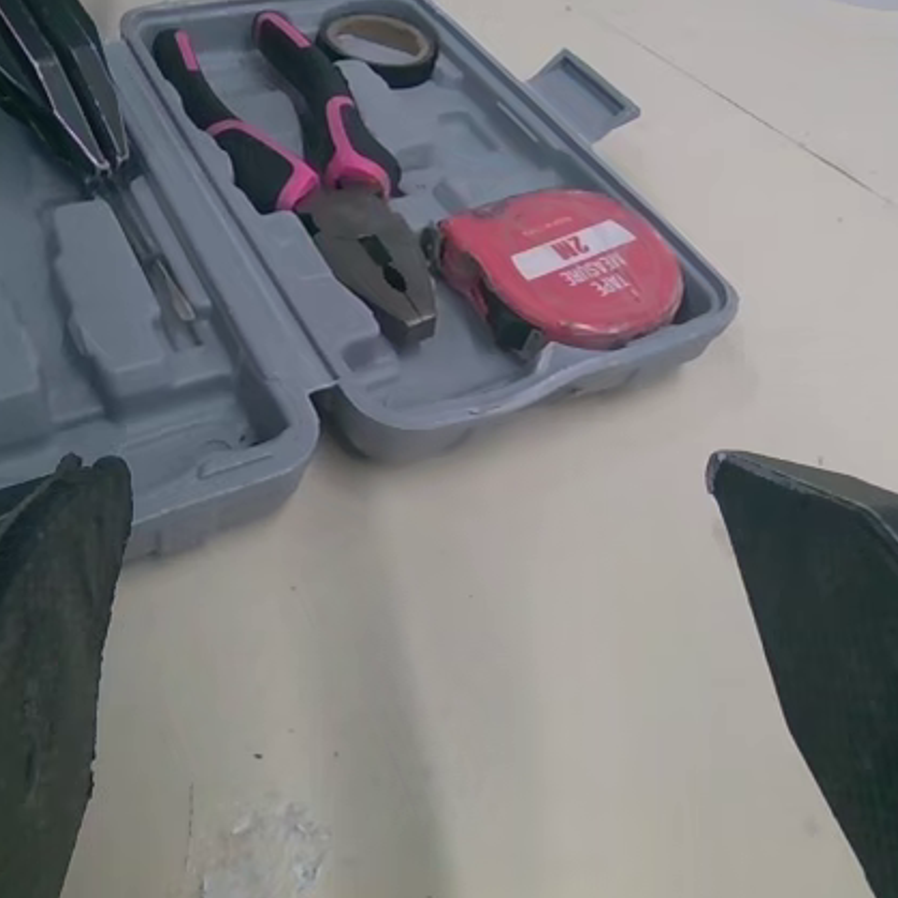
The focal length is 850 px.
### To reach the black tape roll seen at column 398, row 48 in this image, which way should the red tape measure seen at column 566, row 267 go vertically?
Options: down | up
up

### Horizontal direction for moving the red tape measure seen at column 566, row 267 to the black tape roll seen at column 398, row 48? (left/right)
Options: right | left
left

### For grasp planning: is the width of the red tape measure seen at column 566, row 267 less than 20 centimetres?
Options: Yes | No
Yes

